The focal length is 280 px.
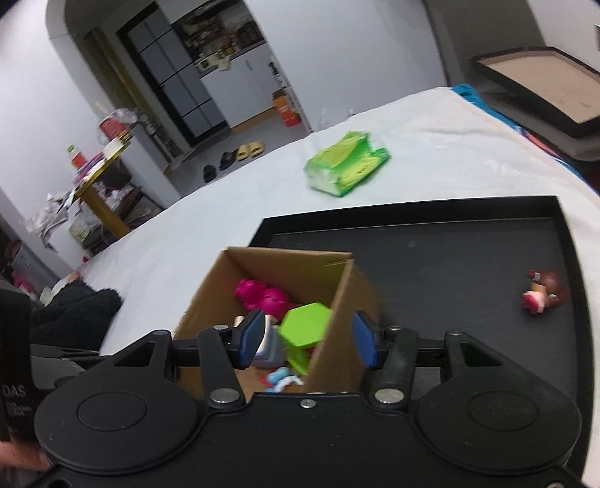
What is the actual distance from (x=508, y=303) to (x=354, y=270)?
16.5 centimetres

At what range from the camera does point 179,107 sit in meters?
2.772

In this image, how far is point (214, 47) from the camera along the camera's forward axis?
225.1 centimetres

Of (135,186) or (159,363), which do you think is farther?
(135,186)

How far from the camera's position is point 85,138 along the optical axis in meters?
1.214

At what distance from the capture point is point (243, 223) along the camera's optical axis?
0.524m

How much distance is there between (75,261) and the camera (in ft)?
4.213

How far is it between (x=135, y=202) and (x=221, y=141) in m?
1.453

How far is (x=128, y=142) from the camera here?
0.909 metres

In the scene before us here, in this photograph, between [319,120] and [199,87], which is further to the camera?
[199,87]

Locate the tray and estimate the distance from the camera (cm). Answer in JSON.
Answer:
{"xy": [450, 263], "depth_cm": 27.6}

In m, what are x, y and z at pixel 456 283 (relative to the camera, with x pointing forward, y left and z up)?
(0.258, -0.154, -0.037)

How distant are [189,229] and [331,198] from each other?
352 millimetres

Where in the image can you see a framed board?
(536, 86)

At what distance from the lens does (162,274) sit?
53.8 cm

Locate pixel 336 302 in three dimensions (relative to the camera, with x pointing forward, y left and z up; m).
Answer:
(0.192, -0.020, -0.038)

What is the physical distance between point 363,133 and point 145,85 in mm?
3306

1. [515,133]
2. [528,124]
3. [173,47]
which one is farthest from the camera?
[173,47]

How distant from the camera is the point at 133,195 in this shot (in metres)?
1.422
